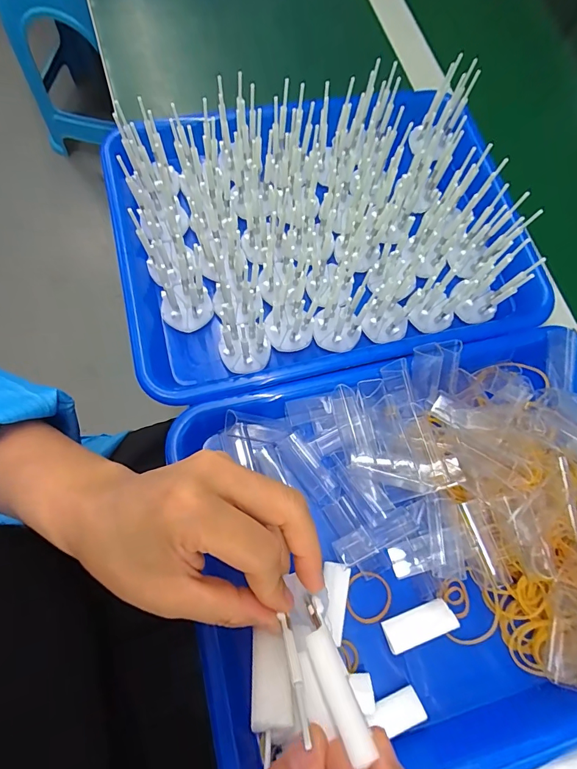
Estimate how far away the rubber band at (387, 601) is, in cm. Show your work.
Edges: (369, 571), (369, 625)
Actual size ≈ 3.6 cm
Size in pixels = 625 - 571 = 54 px
Focal length ≈ 390 px
Depth = focal length * actual size / size in pixels = 390 * 3.6 / 54 = 26.0 cm
